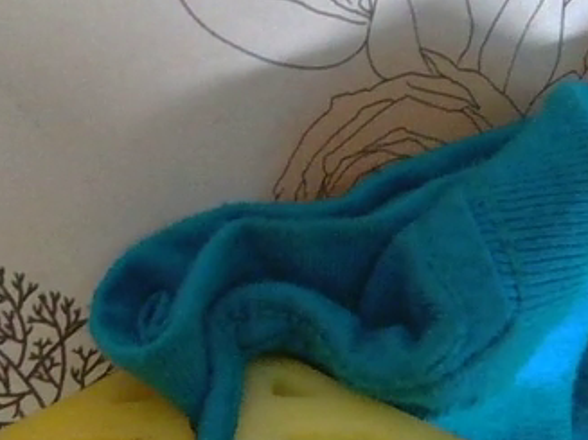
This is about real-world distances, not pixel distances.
I want to know how far the spot at column 335, row 157 is from the spot at column 383, row 394. No need to be exact. Don't use digits. three centimetres
How far from the spot at column 387, row 162 is the spot at column 74, row 110? No need to be exact. Don't use digits. four centimetres
How far does the spot at column 387, row 162 lie from the point of view of this shot? No need to be exact. Don't use digits. ten centimetres
What distance is the spot at column 356, row 114 from the camera at? No need to be exact. Don't use digits. nine centimetres
